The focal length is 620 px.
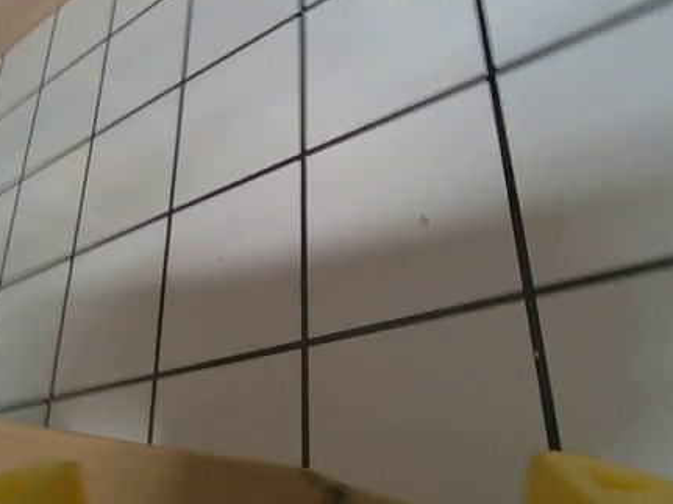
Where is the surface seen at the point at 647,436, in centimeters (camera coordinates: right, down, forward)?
(9.3, 5.5, 19.0)

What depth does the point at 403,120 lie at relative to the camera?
28.8 cm

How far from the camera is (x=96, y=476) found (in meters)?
0.117

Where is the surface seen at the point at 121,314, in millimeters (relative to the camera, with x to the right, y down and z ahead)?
(-129, 37, 361)

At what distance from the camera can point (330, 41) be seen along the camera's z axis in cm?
33.6

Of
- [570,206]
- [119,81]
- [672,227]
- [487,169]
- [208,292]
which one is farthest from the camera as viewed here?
[119,81]

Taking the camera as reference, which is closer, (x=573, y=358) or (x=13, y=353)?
(x=573, y=358)

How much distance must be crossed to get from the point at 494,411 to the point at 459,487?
0.095ft

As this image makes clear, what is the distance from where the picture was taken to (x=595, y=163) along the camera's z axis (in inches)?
9.01

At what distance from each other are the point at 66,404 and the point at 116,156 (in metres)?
0.174

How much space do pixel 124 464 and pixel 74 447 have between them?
0.064ft

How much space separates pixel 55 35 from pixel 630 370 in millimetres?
574

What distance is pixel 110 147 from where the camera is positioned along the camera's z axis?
43.8 cm

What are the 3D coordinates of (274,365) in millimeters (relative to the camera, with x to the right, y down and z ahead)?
(-29, 52, 280)

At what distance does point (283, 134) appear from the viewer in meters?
0.332

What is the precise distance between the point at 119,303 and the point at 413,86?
8.36 inches

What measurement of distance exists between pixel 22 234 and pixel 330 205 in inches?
11.93

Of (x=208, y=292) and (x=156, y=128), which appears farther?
(x=156, y=128)

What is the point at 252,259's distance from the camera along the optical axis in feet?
1.027

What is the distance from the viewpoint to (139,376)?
1.089ft

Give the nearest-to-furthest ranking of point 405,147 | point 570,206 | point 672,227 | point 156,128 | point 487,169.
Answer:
point 672,227
point 570,206
point 487,169
point 405,147
point 156,128

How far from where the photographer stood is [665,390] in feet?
0.628
